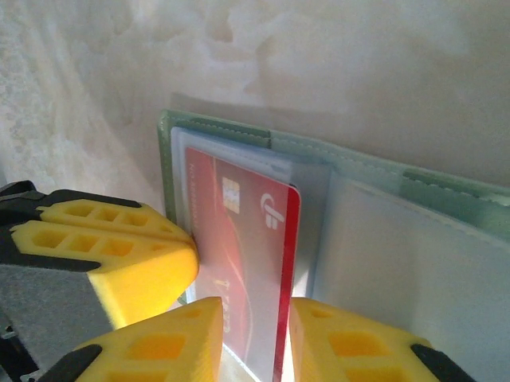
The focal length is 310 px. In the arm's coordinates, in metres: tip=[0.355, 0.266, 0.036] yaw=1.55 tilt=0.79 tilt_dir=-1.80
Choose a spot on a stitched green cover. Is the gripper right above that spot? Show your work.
Stitched green cover: pixel (479, 203)
Spot straight below the gripper: (278, 298)
Offset right in the image ≈ 0.044 m
Offset up in the image ≈ 0.040 m
Image right, in the arm's axes = (cos(yaw), sin(yaw)) = (cos(1.55), sin(1.55)) = (0.021, 1.000)
Image up, in the arm's axes = (-sin(yaw), cos(yaw)) = (-1.000, 0.021)
Move = offset right × image right + offset up × image up = 0.044 × (0.021, 1.000) + 0.040 × (-1.000, 0.021) = (-0.039, 0.045) m
Goal = tip + move = (0.355, 0.266) + (-0.039, 0.045) = (0.316, 0.311) m
Distance to move = √((-0.039)² + 0.045²) = 0.060 m
Lined up (within 0.02 m)? 0.060 ≥ 0.02, so no
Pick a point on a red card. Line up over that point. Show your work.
Red card: pixel (243, 211)
Spot straight below the gripper: (278, 298)
Offset right in the image ≈ -0.014 m
Offset up in the image ≈ 0.027 m
Image right, in the arm's axes = (cos(yaw), sin(yaw)) = (cos(1.55), sin(1.55)) = (0.021, 1.000)
Image up, in the arm's axes = (-sin(yaw), cos(yaw)) = (-1.000, 0.021)
Move = offset right × image right + offset up × image up = -0.014 × (0.021, 1.000) + 0.027 × (-1.000, 0.021) = (-0.027, -0.013) m
Goal = tip + move = (0.355, 0.266) + (-0.027, -0.013) = (0.328, 0.253) m
Distance to move = √((-0.027)² + (-0.013)²) = 0.030 m
Lined up to begin with (within 0.02 m)? 0.030 ≥ 0.02, so no
